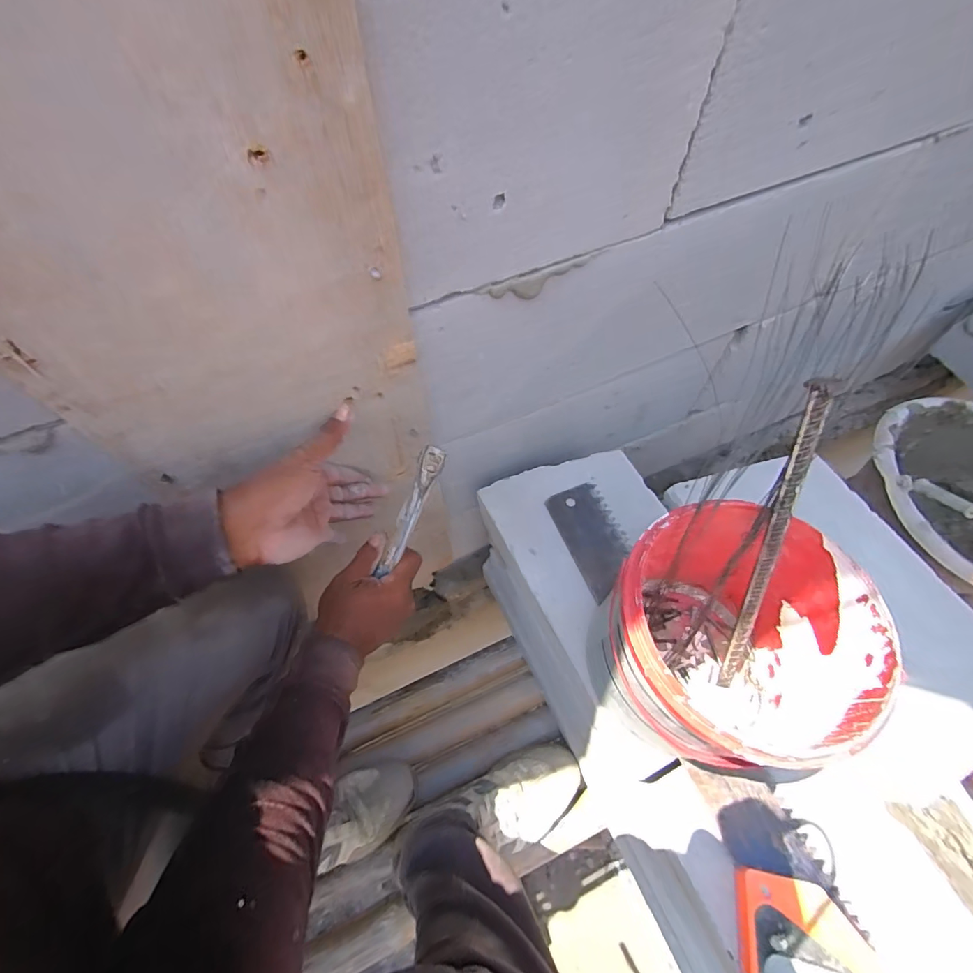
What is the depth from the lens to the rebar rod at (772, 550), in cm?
37.9
